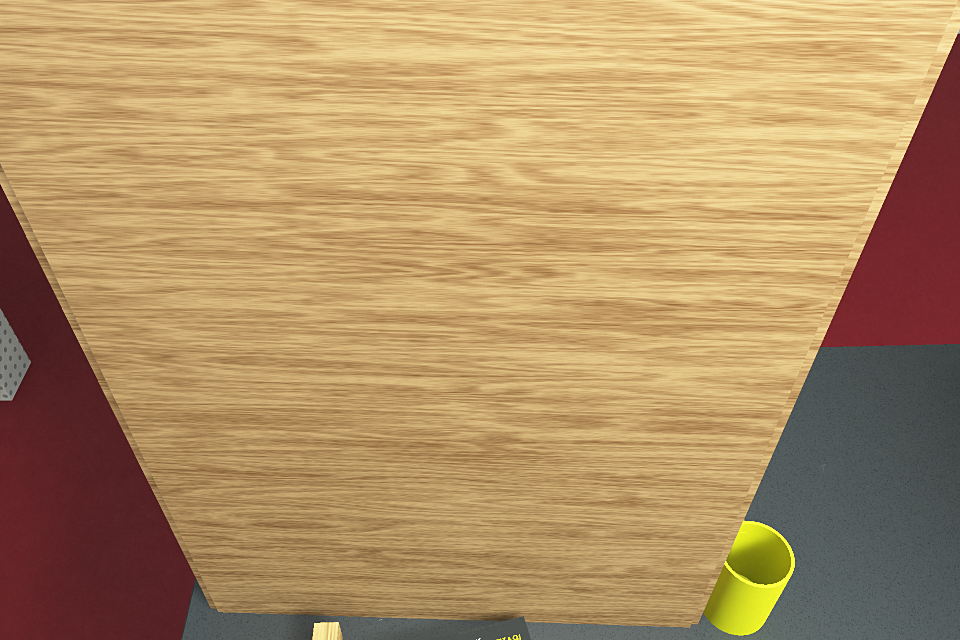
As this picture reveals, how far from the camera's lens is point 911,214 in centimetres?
232.2

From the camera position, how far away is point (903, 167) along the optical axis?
8.201 ft

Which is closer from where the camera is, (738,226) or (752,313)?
(738,226)

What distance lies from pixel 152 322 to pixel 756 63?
15.40 inches

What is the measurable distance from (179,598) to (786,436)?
1.114m

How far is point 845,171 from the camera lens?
420mm

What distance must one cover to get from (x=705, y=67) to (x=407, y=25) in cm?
14.4

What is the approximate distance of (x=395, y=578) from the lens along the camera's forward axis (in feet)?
2.438

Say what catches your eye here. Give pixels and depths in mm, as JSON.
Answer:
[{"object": "mug", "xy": [756, 565], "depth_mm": 807}]

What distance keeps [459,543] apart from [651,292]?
1.065ft

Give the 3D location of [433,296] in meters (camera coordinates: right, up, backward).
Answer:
(-0.029, 0.015, -0.491)

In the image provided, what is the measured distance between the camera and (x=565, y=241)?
1.503ft

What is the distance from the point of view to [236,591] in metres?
0.771

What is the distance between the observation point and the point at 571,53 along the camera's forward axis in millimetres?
379

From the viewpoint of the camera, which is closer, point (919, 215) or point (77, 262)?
point (77, 262)

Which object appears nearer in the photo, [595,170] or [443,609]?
[595,170]

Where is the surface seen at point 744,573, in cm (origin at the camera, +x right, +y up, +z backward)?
(27.6, -26.4, -82.7)

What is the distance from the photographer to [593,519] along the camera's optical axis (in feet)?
2.172
